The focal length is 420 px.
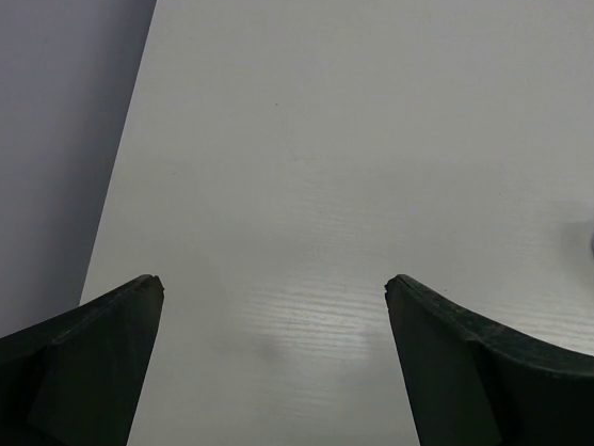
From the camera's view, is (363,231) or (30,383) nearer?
(30,383)

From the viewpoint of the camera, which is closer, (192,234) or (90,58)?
(192,234)

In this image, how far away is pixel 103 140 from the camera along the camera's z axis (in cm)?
32.4

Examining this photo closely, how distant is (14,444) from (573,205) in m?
0.291

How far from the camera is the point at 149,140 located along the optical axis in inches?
12.23

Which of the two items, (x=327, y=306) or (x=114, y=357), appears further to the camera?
(x=327, y=306)

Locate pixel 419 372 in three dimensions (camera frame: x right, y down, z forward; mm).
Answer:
(34, 42, 116)

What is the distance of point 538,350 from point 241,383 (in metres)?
0.197

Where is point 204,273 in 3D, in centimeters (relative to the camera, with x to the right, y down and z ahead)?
(-6.1, 3.3, 27.1)

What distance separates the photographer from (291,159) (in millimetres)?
291

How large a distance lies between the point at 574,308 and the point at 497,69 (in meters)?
0.166

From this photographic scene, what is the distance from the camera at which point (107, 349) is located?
4.16 inches

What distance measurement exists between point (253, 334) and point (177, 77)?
0.207m

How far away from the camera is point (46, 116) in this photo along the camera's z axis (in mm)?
328

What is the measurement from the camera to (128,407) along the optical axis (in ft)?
0.389

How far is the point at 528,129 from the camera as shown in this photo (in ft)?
0.905

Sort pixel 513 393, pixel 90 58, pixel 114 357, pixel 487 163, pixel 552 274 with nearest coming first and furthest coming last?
pixel 513 393
pixel 114 357
pixel 552 274
pixel 487 163
pixel 90 58

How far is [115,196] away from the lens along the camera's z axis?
0.298 metres

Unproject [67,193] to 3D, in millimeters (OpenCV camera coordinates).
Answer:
(-171, -22, 307)

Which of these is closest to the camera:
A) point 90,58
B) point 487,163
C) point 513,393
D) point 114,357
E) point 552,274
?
point 513,393

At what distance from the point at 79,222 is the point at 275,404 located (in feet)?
0.634

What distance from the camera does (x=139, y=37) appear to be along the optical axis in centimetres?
35.4

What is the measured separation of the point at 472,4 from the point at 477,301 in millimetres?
218
